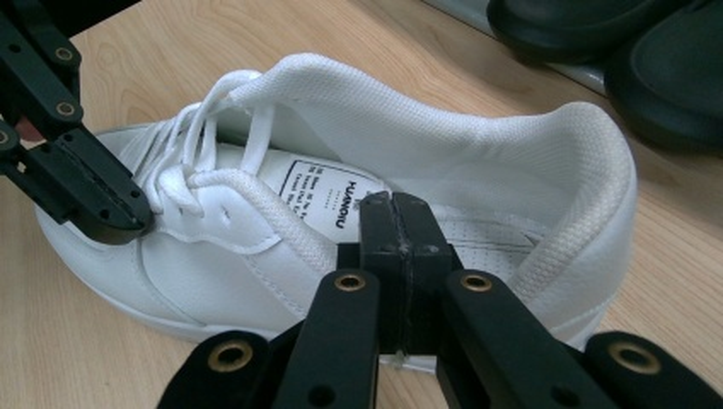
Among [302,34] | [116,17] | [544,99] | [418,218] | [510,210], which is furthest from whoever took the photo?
[116,17]

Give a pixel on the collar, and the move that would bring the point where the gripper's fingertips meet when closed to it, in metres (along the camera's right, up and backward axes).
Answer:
(546, 171), offset (0.041, 0.015, 0.014)

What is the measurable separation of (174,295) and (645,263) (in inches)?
8.10

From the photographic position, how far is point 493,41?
25.8cm

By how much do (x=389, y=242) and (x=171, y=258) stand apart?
106 millimetres

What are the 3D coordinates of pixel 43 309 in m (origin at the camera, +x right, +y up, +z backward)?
(-0.187, -0.062, -0.218)

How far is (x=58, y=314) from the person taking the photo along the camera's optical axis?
214 mm

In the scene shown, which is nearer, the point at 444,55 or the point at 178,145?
the point at 178,145

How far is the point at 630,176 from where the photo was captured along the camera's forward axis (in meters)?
0.09

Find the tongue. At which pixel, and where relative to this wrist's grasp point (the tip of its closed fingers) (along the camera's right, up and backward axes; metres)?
[329, 198], offset (-0.021, 0.009, -0.030)

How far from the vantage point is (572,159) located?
0.290 feet

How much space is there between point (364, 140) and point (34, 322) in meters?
0.23

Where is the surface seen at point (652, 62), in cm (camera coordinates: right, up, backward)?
(13.8, 6.7, -17.4)

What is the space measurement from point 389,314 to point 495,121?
63 mm

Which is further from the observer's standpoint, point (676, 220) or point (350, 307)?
point (676, 220)

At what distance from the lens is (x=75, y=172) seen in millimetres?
123

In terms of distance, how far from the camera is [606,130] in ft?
0.30

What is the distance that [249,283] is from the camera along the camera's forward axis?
0.13 meters

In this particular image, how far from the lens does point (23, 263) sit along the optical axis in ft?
0.78
